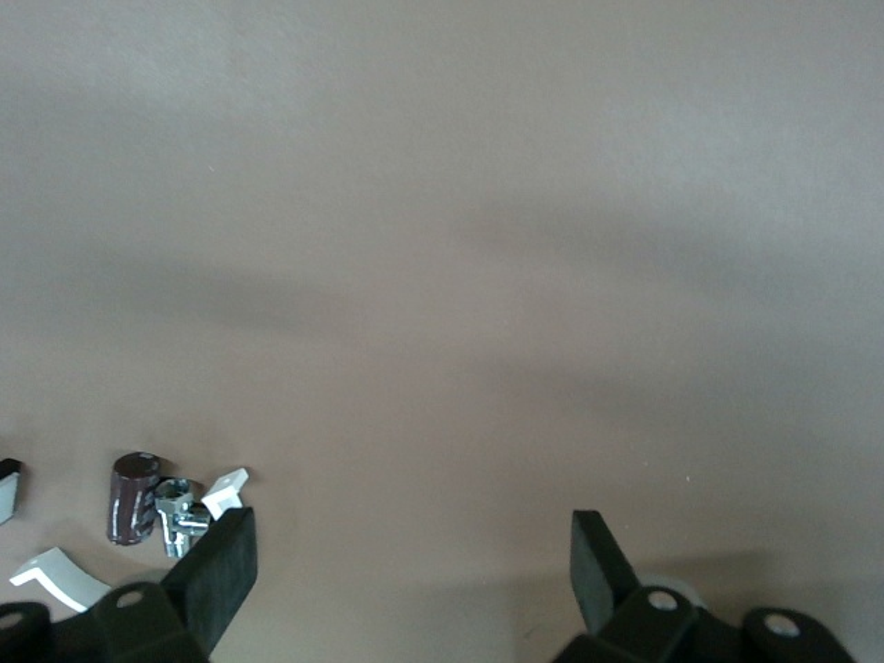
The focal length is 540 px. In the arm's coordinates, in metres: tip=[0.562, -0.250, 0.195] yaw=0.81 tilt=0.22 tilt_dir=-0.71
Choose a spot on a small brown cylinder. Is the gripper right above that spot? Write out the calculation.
Small brown cylinder: at (133, 497)
Where the gripper would land: (426, 338)
Error right in the image ≈ -0.207 m
Error up in the image ≈ -0.106 m
Image right, in the arm's axes = (cos(yaw), sin(yaw)) = (cos(0.81), sin(0.81)) = (0.689, 0.724)
Image up, in the arm's axes = (-sin(yaw), cos(yaw)) = (-0.724, 0.689)
Move = error right × image right + error up × image up = -0.207 × (0.689, 0.724) + (-0.106) × (-0.724, 0.689) = (-0.066, -0.223) m
Goal = tip + move = (0.562, -0.250) + (-0.066, -0.223) = (0.496, -0.473) m
Distance to move = √((-0.066)² + (-0.223)²) = 0.233 m
Lined up (within 0.02 m)? 0.233 ≥ 0.02, so no
